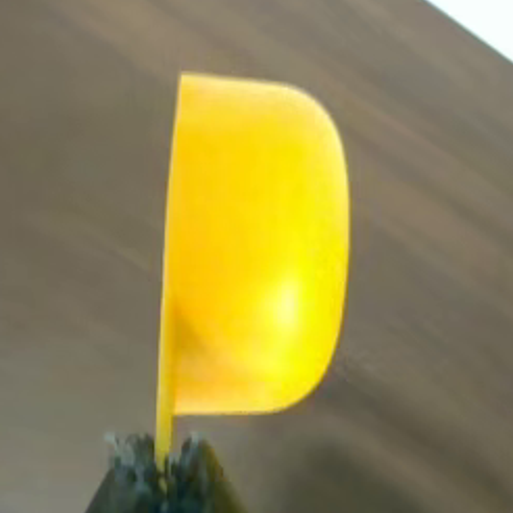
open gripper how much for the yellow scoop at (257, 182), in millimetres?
29 mm
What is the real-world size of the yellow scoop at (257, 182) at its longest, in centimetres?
5.6 cm
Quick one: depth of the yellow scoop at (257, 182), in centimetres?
10.7 cm
